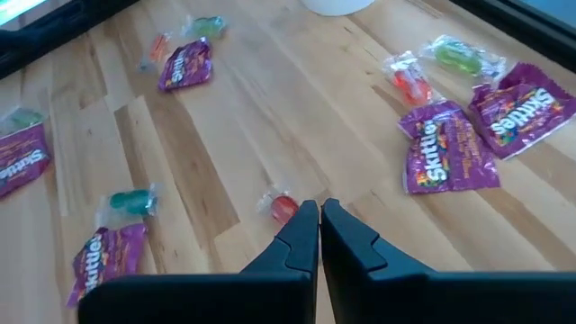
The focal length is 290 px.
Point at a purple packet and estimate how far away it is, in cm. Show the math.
Pixel: (520, 111)
Edges: (481, 131), (555, 83)
Span in the image = √((555 - 481)² + (131 - 83)²) = 88 px
Physical span ≈ 7.6 cm
Distance from the camera = focal length × physical span / span in the image = 290 × 7.6 / 88 = 25.0 cm
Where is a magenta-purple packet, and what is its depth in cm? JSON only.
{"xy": [451, 166], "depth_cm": 23.9}
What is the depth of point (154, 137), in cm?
34.0
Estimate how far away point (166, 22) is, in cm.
44.4
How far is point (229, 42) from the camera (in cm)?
38.7
